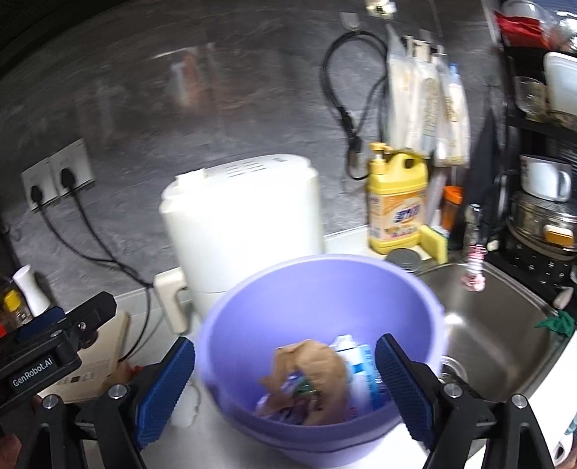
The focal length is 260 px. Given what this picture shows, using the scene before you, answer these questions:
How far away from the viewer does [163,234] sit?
0.480 m

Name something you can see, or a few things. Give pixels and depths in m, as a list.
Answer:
- steel sink (499, 315): 0.418 m
- purple bucket (241, 315): 0.246 m

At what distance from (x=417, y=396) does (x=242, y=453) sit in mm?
270

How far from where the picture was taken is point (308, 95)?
1.537 ft

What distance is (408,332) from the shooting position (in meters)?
0.214

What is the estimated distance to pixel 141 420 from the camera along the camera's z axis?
57mm

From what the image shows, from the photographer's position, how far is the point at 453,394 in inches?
2.43

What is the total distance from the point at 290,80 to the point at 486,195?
19.74 inches

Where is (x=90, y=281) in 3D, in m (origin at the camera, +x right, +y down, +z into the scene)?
(-0.432, 0.089, 0.452)

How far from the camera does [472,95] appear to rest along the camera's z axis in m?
0.468

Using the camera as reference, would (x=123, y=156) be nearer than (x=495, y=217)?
Yes

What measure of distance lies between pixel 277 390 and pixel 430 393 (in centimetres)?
17.0

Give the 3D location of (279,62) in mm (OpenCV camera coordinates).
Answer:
(-16, -332, 427)

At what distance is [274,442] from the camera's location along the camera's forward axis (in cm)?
11.5

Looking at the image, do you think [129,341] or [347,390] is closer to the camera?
[347,390]

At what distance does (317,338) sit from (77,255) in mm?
503

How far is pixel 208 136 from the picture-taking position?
1.458 ft
